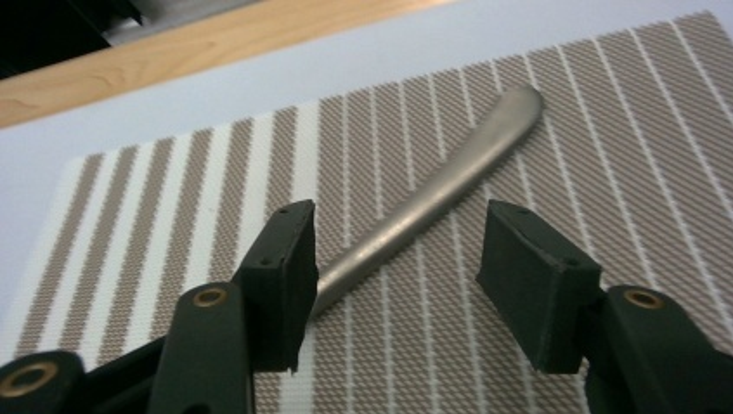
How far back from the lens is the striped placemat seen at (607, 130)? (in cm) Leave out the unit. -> 12.9
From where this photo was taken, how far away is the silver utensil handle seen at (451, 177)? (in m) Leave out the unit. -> 0.134
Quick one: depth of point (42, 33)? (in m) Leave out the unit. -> 1.124
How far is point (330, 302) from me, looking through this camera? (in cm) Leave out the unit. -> 12.8
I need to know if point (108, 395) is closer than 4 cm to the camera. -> No
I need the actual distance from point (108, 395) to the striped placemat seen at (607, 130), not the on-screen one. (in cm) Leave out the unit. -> 15.3
